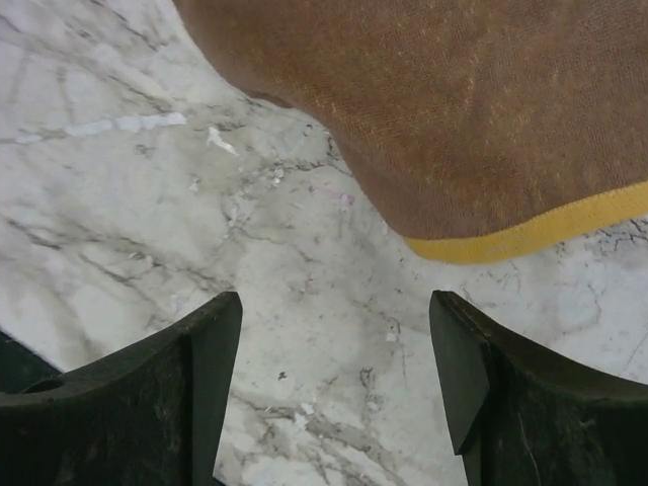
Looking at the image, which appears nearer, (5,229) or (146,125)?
(146,125)

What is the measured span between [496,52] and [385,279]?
11.5 cm

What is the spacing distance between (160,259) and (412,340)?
0.139 meters

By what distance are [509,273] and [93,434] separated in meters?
0.190

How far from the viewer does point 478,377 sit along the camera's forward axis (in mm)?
92

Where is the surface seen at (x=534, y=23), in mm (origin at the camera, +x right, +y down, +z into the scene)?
(86, -90, 173)

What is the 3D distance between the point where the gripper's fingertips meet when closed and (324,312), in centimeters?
8.4

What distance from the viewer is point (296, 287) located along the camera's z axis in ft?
0.753

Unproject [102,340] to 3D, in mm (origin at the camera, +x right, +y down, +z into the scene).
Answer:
(-127, 56, 260)

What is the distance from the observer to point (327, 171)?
0.682 ft

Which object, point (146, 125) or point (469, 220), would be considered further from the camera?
point (146, 125)

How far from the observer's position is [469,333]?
0.099m

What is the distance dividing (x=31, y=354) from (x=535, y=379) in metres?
0.293

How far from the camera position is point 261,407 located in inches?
10.14

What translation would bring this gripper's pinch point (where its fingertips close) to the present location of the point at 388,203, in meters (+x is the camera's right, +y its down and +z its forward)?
(0.024, -0.037, 0.045)

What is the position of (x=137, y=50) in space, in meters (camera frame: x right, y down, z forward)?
(-0.084, -0.088, 0.205)

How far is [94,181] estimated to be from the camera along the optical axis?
0.229 meters

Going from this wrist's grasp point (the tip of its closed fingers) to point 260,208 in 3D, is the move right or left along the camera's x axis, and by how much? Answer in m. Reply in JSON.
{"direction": "left", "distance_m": 0.035}

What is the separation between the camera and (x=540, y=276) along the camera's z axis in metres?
0.206

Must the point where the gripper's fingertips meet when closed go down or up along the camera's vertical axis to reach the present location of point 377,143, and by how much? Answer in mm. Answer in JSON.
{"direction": "up", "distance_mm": 61}

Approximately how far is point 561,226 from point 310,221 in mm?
115

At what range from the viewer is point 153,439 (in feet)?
0.274

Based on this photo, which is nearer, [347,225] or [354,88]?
[354,88]

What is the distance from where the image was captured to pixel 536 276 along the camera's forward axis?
206 mm

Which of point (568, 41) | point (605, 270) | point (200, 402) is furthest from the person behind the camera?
point (605, 270)

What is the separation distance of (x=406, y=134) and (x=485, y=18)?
2.27 inches

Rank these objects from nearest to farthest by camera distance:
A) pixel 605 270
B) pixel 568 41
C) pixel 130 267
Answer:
pixel 568 41 < pixel 605 270 < pixel 130 267
